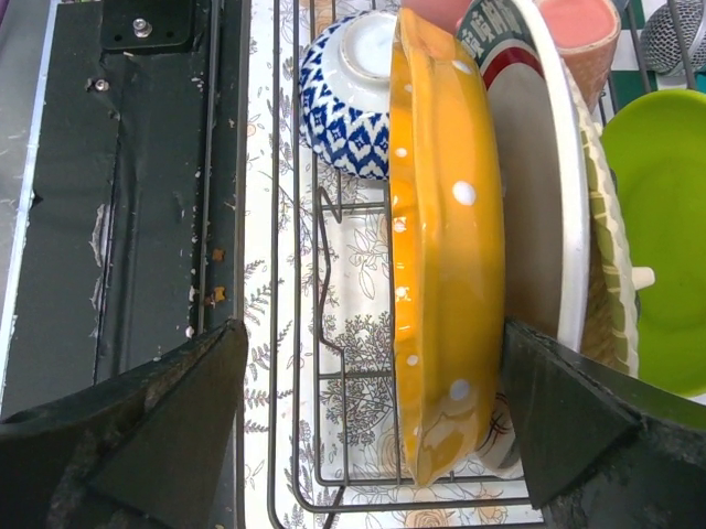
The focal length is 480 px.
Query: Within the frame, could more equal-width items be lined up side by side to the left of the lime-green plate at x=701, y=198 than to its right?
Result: yes
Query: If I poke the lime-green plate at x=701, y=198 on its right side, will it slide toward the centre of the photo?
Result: yes
